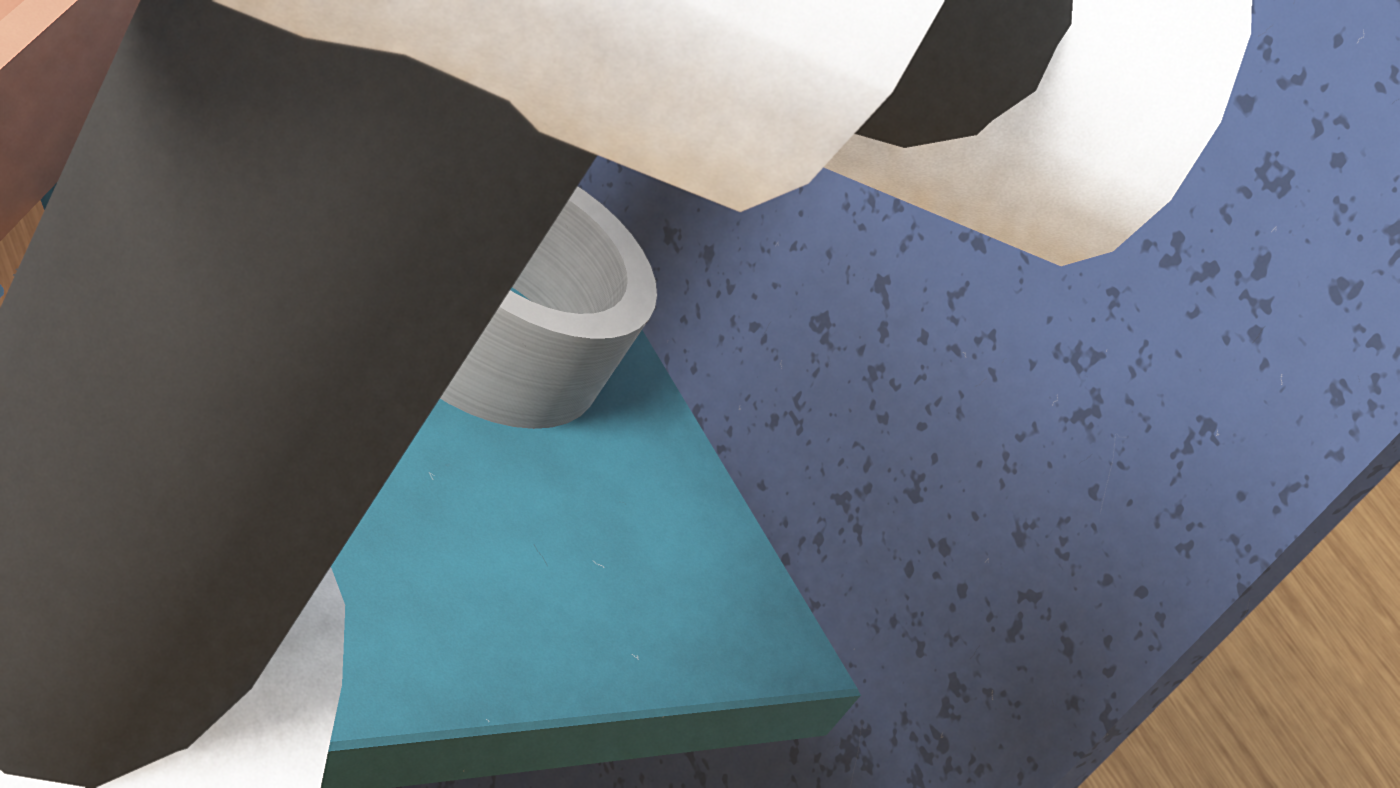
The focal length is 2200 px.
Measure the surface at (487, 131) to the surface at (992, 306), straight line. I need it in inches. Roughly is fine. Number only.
26
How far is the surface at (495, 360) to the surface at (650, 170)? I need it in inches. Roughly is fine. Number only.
18
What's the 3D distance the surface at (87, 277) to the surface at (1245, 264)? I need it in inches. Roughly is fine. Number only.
24
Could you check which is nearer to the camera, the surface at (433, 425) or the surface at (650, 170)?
surface at (650, 170)
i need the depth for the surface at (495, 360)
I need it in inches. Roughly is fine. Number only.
31
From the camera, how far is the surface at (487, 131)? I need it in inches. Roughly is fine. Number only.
13
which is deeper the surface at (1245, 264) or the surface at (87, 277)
surface at (1245, 264)
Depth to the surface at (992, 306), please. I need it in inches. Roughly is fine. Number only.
38
